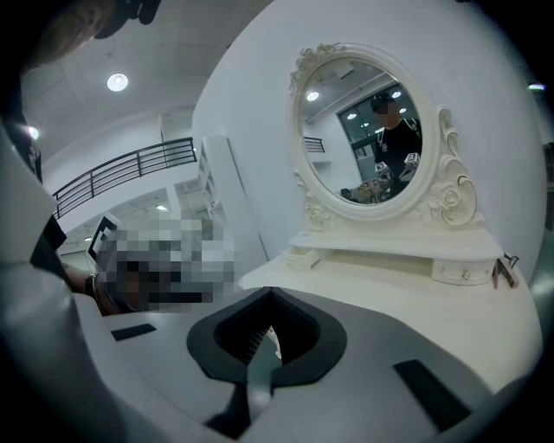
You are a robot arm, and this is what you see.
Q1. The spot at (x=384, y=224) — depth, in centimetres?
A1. About 36.9 centimetres.

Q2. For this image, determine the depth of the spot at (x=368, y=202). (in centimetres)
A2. About 42.5 centimetres.

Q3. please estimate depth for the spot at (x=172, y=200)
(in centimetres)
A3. About 259.3 centimetres.

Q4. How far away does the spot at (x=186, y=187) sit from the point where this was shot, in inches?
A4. About 119.8 inches.

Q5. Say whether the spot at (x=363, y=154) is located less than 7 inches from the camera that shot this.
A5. Nope.

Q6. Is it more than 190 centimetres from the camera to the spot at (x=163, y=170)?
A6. Yep.

